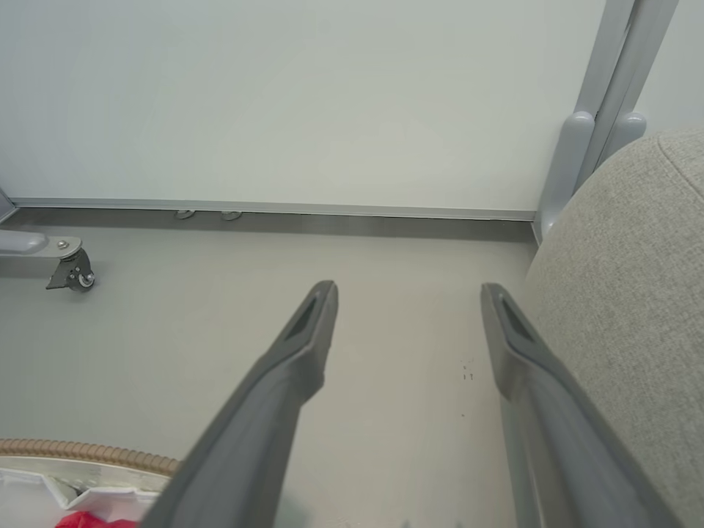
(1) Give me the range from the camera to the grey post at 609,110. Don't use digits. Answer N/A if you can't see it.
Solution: sixteen inches
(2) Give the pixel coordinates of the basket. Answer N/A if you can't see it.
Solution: 51,449
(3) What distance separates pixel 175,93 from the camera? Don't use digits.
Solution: twenty inches
